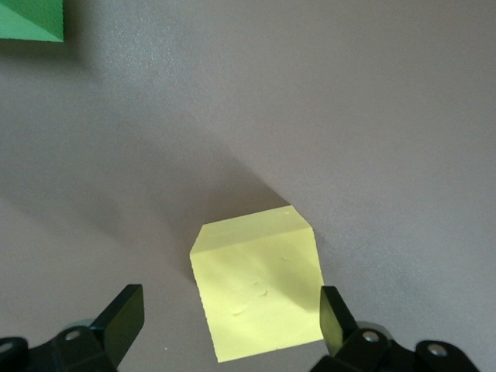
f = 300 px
- Which way should you move, and how far in each direction, so you point directly at the green block at (31, 20)?
- 107 mm left, 153 mm up.
- Compute the distance between the fingertips and the yellow block at (260, 291).
- Approx. 24 mm.
- How far must the end effector move forward until its tips are level with the green block at (31, 20)?
- Approx. 10 mm.
